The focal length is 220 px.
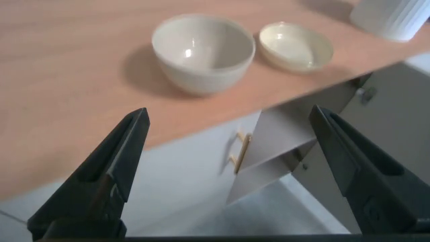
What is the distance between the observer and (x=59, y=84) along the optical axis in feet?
1.017

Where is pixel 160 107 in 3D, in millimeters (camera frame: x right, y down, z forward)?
(-76, -24, 311)

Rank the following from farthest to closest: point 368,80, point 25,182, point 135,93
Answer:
point 368,80, point 135,93, point 25,182

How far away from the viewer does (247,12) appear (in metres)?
0.533

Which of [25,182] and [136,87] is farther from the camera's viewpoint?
[136,87]

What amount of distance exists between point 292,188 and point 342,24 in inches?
28.57

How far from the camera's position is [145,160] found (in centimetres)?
33.1

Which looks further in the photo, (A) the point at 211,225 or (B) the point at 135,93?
(A) the point at 211,225

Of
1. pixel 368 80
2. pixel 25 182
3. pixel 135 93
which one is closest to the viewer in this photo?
pixel 25 182

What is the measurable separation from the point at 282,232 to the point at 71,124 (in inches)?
36.16

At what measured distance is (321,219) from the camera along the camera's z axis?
38.18 inches

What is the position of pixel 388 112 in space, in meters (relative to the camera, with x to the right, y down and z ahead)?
(0.464, -0.031, 0.581)

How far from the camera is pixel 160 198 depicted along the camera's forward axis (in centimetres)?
48.1

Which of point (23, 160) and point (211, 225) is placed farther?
point (211, 225)

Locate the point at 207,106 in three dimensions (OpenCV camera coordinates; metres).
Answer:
(-0.011, -0.026, 0.325)

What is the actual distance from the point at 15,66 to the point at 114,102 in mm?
161

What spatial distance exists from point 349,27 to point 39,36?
27.47 inches

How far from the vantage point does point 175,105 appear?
31.7 centimetres

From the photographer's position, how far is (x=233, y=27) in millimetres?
347

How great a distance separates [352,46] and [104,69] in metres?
0.538

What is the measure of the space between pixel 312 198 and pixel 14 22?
1152 mm

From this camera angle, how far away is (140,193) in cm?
41.0

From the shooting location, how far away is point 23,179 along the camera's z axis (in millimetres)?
229
